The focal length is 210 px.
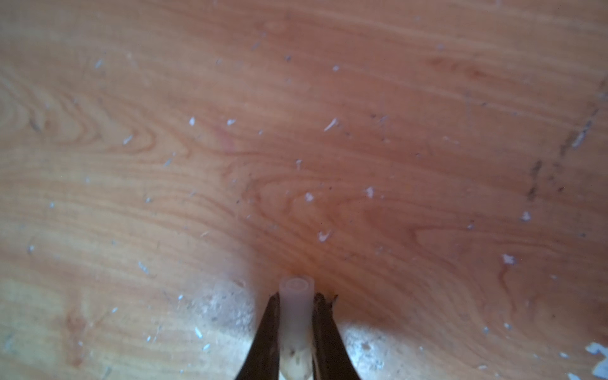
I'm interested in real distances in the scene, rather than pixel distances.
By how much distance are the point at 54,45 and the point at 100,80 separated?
1.14 inches

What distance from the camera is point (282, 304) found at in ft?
0.281

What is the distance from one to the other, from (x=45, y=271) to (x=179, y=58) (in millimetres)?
122

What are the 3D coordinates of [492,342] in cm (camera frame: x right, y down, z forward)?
(8.6, 6.5, 9.3)

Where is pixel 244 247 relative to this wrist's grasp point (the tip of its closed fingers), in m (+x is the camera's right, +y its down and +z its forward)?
(-0.024, -0.023, 0.006)

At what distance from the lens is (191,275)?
0.103 meters

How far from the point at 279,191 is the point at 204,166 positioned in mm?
37

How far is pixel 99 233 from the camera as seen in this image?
10.6cm

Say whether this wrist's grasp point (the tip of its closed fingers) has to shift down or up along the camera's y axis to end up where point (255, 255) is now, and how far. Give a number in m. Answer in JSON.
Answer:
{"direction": "up", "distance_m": 0.019}

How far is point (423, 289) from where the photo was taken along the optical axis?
95 millimetres

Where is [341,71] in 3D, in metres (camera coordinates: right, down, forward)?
(0.020, -0.046, 0.094)

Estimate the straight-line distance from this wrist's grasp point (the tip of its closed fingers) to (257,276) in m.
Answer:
0.021

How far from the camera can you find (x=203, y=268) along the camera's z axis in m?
0.102

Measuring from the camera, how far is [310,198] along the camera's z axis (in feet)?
0.318

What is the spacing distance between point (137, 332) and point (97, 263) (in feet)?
0.124

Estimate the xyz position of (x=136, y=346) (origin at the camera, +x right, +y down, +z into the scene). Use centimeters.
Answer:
(-8.0, 7.6, 10.6)

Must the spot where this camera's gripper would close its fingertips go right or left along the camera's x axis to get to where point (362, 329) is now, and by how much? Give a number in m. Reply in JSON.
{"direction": "right", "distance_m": 0.031}

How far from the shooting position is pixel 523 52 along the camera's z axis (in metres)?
0.088

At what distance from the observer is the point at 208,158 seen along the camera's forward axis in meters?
0.100

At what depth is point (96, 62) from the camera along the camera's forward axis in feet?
0.336

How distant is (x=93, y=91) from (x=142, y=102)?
0.025 metres
